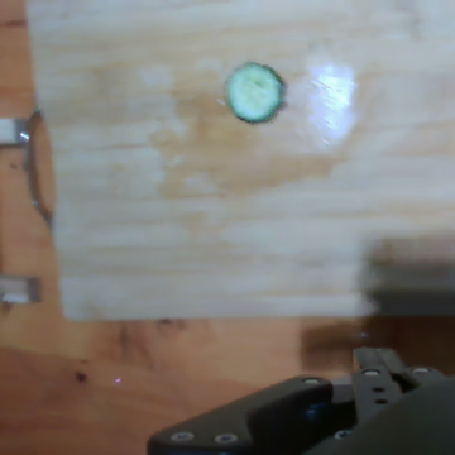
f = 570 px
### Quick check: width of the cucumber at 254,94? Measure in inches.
Somewhere near 1.6in.

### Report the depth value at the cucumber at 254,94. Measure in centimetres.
Depth: 39.3cm.

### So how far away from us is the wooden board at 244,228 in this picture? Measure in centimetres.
The wooden board at 244,228 sits about 42.2cm away.

